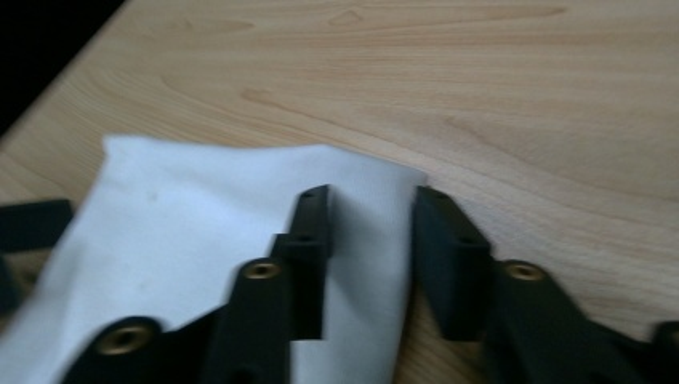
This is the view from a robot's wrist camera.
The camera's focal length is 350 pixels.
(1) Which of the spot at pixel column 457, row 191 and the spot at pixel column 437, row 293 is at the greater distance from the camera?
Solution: the spot at pixel column 457, row 191
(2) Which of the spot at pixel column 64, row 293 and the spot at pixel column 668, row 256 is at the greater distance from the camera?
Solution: the spot at pixel column 64, row 293
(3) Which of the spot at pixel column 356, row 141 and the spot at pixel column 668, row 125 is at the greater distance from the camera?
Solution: the spot at pixel column 356, row 141
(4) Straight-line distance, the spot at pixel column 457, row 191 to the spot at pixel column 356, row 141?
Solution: approximately 1.9 in
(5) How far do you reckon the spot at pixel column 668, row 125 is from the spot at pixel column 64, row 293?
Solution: approximately 8.2 in
